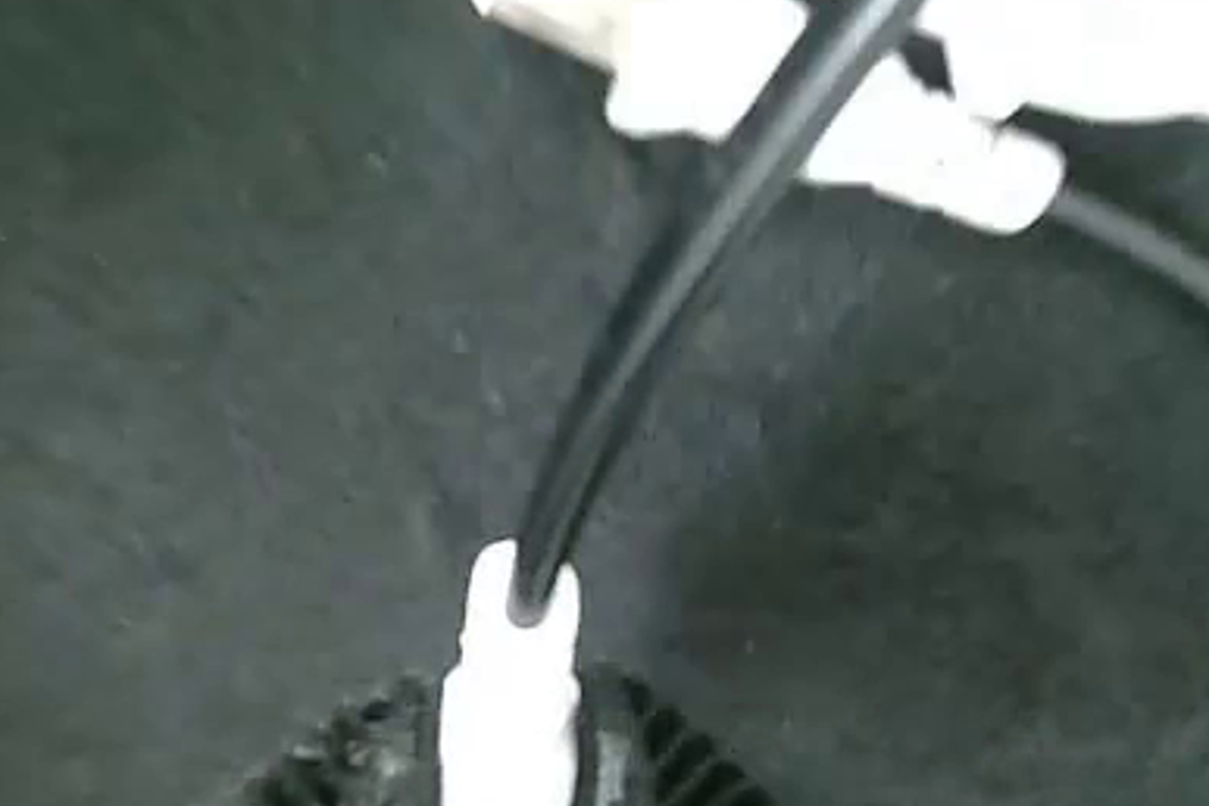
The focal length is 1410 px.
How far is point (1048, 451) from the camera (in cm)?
14.8
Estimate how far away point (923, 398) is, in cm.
14.6
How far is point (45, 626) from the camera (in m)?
0.163
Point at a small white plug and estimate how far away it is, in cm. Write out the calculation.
Position in the image: (504, 782)
Edges: (440, 741), (579, 761)
Apparent span = √((579 − 440)² + (761 − 741)²) = 140 px
Physical span ≈ 1.2 cm
Distance = focal length × physical span / apparent span = 1410 × 1.2 / 140 = 12.1 cm
